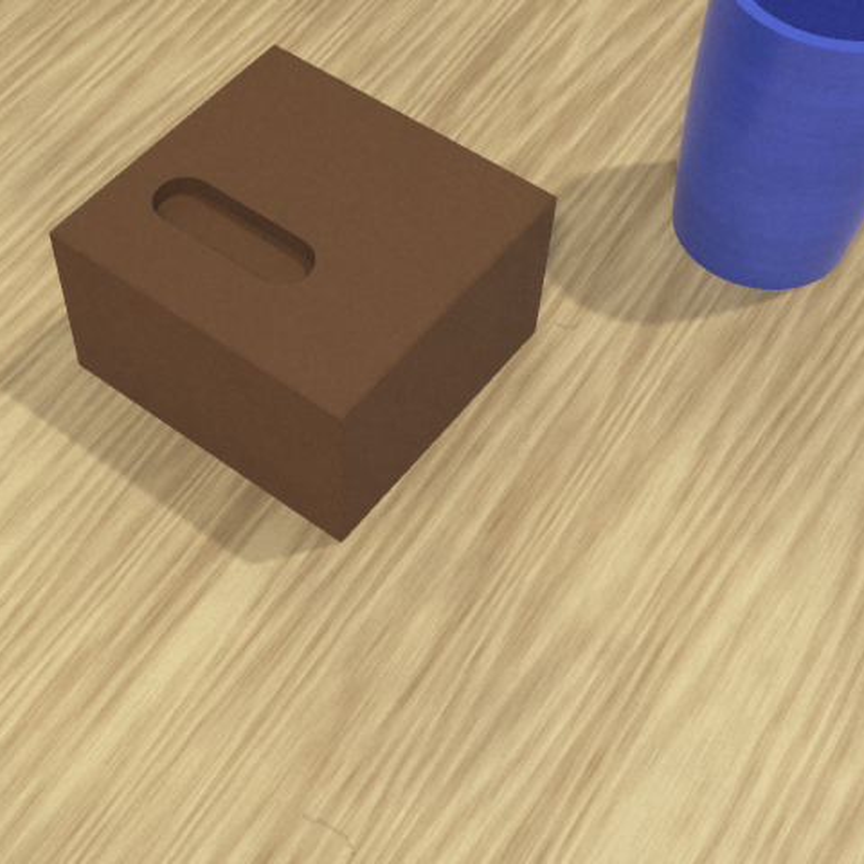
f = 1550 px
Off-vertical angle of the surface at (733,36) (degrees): 0 degrees
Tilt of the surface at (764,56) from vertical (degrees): 0 degrees
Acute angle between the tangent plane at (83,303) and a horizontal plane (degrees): 90 degrees
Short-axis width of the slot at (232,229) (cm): 1.1 cm
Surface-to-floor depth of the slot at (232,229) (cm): 0.4 cm
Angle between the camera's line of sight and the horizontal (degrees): 55 degrees
